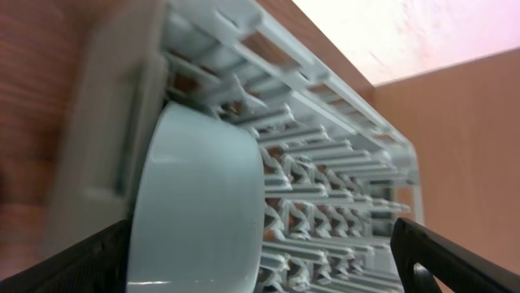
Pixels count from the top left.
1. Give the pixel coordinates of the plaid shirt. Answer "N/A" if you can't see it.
N/A
2. Horizontally speaking, is the rack at [326, 155] right of the tool tip? Answer "N/A" if you can't see it.
yes
